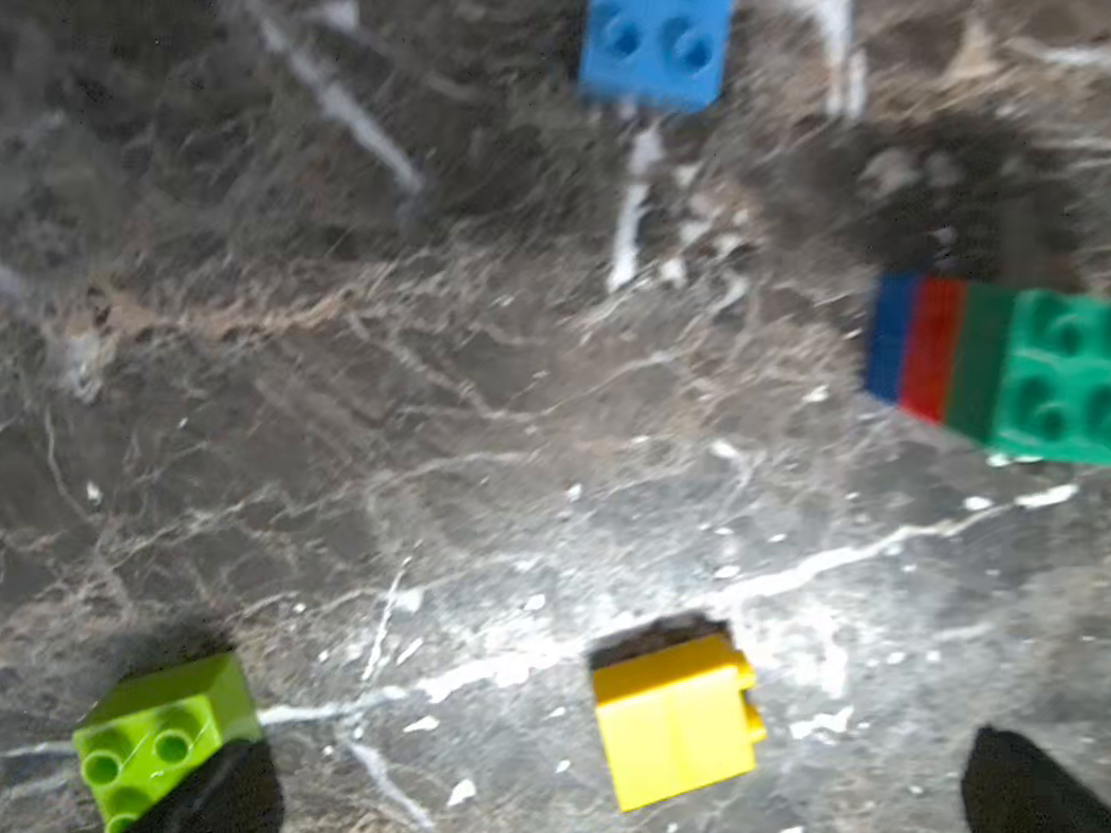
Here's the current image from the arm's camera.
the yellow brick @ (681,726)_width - 4 cm
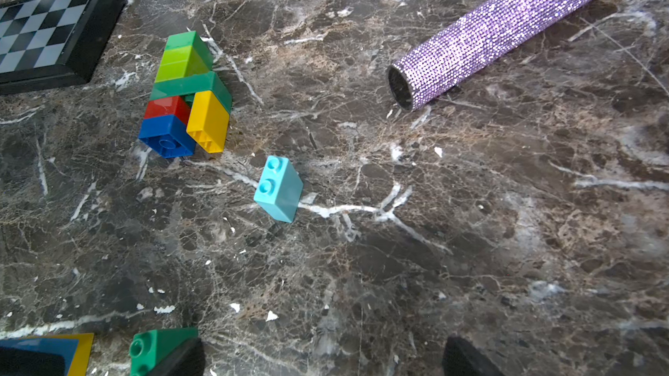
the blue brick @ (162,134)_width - 4 cm
